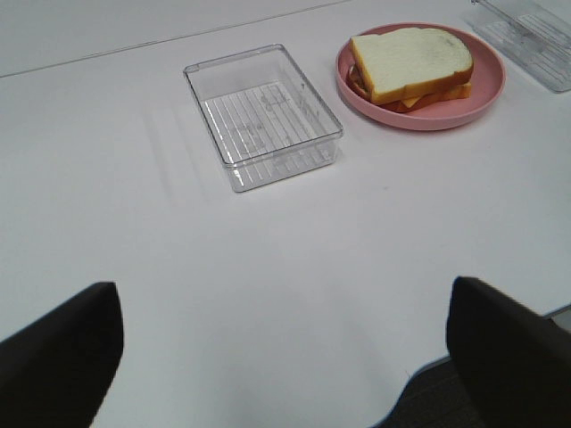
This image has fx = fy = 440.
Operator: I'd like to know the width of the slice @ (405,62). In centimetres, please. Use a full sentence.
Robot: Side to side, the width of the slice @ (405,62) is about 13.7 centimetres.
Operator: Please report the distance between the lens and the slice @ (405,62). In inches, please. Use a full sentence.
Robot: The distance from the camera to the slice @ (405,62) is 21.1 inches.
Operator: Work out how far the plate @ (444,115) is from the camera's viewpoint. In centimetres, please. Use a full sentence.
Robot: Seen from the camera, the plate @ (444,115) lies at a depth of 53.9 centimetres.
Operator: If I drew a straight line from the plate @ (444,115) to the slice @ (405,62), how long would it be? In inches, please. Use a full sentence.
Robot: From the plate @ (444,115) to the slice @ (405,62) it is 3.1 inches.
